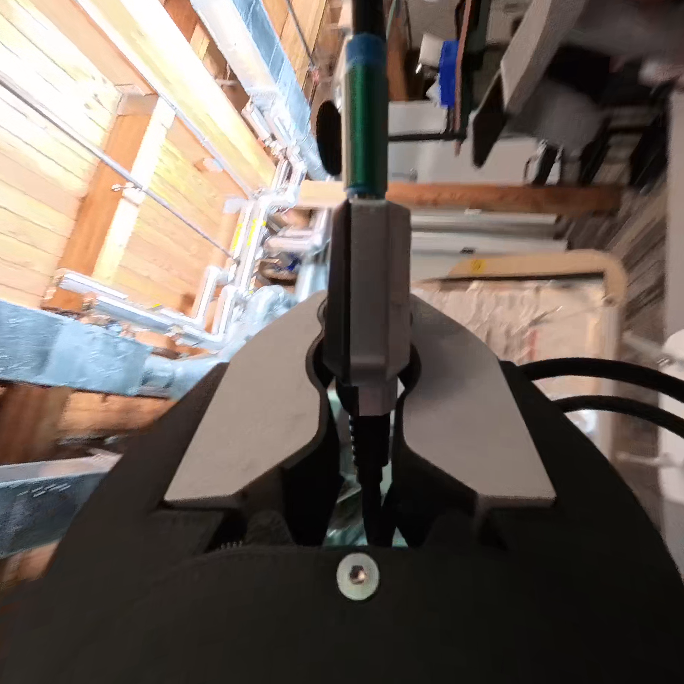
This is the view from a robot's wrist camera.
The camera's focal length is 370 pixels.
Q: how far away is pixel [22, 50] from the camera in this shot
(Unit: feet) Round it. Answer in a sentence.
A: Its depth is about 7 feet.
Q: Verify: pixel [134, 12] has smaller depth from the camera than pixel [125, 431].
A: Yes.
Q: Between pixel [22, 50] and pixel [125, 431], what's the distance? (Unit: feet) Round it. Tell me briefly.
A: Just about 8 feet.
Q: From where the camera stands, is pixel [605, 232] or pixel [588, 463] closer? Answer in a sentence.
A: Pixel [588, 463] is nearer the lens.
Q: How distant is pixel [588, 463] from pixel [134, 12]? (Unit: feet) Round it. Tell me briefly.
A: Estimated: 9 feet.
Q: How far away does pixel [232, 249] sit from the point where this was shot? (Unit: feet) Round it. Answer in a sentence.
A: The depth is 11 feet.
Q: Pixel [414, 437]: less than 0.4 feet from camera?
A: Yes.
